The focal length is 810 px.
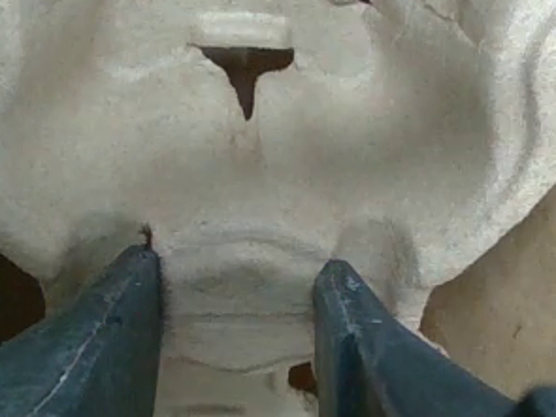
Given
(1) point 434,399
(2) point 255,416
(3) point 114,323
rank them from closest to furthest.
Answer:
(1) point 434,399
(3) point 114,323
(2) point 255,416

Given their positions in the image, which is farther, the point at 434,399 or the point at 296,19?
the point at 296,19

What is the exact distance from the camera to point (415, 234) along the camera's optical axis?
0.136 metres

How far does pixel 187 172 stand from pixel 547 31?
0.210ft

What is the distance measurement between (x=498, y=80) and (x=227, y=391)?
0.261 feet

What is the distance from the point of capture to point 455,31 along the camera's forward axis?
0.412 feet

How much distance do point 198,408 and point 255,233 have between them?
0.140 ft

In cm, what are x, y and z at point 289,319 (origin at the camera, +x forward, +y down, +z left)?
(14.5, 2.0, -0.2)

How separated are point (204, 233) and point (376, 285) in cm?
3.1

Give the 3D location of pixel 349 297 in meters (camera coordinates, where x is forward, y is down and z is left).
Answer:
(0.116, 0.012, -0.010)

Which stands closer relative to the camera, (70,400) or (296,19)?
(70,400)

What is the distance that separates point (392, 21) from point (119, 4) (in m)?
0.048

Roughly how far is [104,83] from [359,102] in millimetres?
45

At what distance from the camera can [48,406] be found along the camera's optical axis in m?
0.081

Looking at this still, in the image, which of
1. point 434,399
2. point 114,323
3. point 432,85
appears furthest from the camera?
point 432,85

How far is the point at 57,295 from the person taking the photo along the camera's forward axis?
0.137m

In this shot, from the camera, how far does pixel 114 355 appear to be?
10.9 cm

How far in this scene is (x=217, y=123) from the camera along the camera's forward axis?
0.145 meters

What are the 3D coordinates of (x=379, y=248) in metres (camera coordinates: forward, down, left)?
(0.139, 0.007, -0.017)

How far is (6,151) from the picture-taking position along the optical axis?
0.123m

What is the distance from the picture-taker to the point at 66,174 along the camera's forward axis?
134mm

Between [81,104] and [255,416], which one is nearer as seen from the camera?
[81,104]

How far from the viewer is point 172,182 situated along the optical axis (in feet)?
0.462
